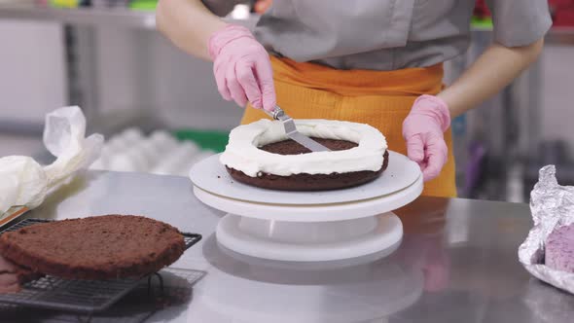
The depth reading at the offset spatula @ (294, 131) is 1.62 metres.
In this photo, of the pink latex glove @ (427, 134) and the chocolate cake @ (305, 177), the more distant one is the pink latex glove.
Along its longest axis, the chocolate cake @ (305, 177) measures 0.19 metres.
